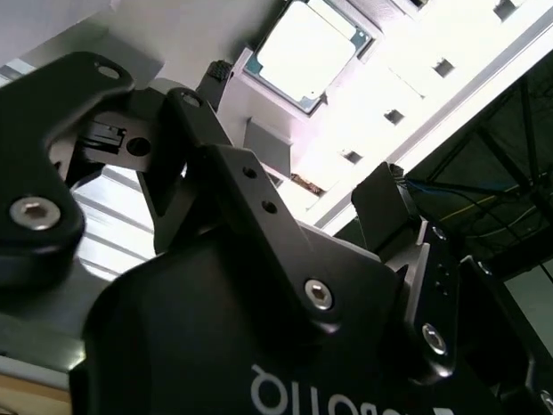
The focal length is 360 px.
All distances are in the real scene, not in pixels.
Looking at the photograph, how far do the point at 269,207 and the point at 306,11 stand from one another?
5.45 inches

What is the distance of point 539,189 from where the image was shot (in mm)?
909

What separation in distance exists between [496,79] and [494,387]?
191 millimetres

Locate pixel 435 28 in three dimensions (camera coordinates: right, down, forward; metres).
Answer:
(0.091, -0.103, 0.199)

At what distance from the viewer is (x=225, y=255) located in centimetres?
7.7

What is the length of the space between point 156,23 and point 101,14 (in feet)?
0.09

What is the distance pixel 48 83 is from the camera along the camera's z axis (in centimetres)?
8.4

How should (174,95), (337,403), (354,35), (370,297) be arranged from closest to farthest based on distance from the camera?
(337,403) < (370,297) < (174,95) < (354,35)

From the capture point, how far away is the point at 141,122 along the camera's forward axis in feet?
0.33

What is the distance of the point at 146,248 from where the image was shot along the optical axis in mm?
316

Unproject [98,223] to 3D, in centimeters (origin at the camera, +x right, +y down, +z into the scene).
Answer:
(-15.0, 1.3, 29.7)

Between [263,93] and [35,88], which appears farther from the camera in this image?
[263,93]

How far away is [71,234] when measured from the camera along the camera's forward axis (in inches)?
2.37

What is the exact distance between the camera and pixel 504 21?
7.69 inches

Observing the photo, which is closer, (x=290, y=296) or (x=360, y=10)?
(x=290, y=296)

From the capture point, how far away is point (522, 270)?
111.3 centimetres

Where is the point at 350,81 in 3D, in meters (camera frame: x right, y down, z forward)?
(0.046, -0.078, 0.217)

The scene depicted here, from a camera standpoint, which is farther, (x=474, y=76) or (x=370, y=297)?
(x=474, y=76)

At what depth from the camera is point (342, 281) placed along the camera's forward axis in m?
0.09

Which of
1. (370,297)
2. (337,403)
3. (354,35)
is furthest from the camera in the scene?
(354,35)

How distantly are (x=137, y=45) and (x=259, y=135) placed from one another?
0.286ft

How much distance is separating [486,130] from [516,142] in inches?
5.61

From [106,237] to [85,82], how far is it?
0.25m
